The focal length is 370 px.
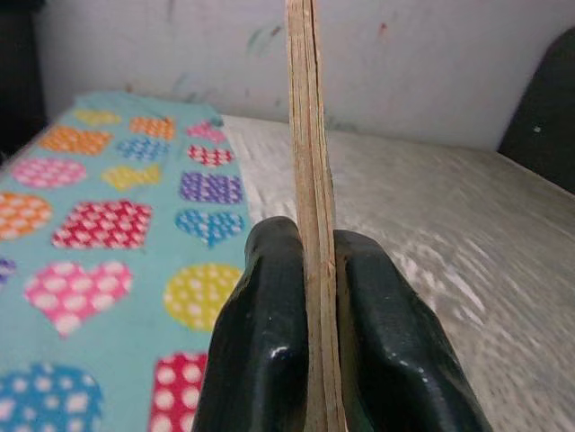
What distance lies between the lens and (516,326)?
58.7cm

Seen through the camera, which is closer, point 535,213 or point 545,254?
point 545,254

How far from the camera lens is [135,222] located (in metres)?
0.624

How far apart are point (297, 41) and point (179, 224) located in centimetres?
57.2

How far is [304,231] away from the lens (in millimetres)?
90

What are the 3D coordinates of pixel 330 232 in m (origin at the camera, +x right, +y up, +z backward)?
(0.009, -0.004, -0.085)

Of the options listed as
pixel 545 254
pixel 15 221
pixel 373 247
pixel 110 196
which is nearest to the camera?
pixel 373 247

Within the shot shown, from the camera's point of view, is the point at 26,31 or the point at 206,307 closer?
the point at 206,307

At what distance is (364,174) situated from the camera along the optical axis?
1.056m

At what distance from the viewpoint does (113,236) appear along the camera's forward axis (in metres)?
0.581

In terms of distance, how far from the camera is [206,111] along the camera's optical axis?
3.949 feet

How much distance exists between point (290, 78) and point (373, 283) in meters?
0.073

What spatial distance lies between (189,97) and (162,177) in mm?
603

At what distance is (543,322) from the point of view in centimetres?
61.1

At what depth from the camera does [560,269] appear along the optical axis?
0.791m

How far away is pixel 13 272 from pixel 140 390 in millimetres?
256

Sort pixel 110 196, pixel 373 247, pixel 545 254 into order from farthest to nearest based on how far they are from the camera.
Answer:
pixel 545 254, pixel 110 196, pixel 373 247

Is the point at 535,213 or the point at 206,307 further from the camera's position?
the point at 535,213

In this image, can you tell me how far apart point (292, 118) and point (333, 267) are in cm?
4.9

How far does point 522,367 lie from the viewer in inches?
20.09

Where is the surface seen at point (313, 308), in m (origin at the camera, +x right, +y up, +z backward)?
(0.005, -0.020, -0.079)

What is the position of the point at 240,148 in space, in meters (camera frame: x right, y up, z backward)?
(-0.146, 0.186, -1.027)

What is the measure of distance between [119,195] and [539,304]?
31.38 inches
